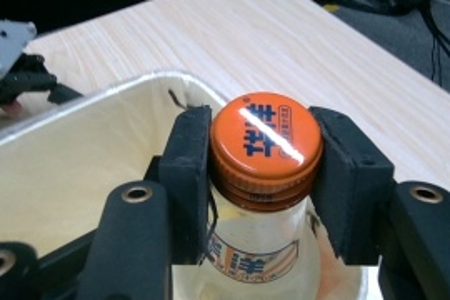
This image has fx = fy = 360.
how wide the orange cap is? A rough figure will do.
25 millimetres.

